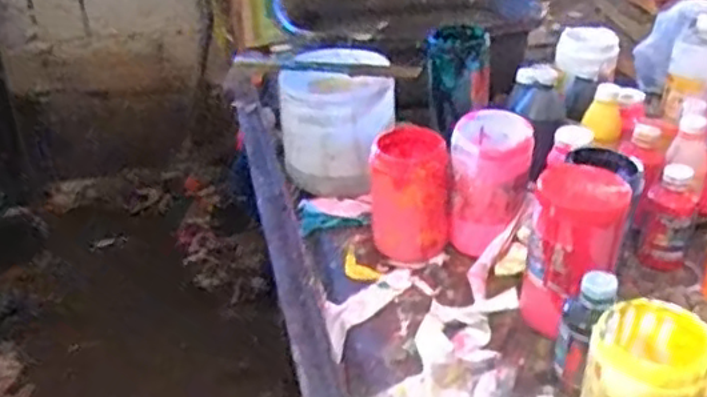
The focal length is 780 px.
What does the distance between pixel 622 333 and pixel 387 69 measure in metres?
0.560

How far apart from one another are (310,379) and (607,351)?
0.352m

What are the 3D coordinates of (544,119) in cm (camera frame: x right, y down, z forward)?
(27.4, -11.4, 110.9)

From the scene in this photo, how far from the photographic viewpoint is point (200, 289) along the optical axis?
262.3 cm

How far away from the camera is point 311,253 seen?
1028 mm

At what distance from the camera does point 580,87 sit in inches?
46.96

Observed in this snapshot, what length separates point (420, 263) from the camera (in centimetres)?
99.3

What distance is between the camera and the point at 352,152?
42.84 inches

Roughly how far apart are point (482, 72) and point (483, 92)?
38mm

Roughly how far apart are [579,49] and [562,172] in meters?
0.546

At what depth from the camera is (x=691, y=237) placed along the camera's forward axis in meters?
1.000

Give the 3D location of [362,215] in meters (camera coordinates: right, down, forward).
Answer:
(0.012, 0.023, 1.072)

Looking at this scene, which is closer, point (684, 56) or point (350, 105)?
point (350, 105)

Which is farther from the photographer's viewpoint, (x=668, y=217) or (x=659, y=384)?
(x=668, y=217)

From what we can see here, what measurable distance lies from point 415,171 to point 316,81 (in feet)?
0.917

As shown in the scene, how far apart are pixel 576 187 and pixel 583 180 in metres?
0.016

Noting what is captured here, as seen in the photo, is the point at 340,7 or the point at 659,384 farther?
the point at 340,7

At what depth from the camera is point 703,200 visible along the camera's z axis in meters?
1.076

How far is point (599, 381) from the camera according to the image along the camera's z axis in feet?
2.023

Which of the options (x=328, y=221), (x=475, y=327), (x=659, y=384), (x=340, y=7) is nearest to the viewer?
(x=659, y=384)

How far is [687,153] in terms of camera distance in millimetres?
998

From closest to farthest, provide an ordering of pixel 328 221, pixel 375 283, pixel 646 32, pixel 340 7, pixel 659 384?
pixel 659 384 < pixel 375 283 < pixel 328 221 < pixel 646 32 < pixel 340 7

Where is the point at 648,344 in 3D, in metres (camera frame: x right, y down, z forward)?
(0.257, 0.127, 0.669)
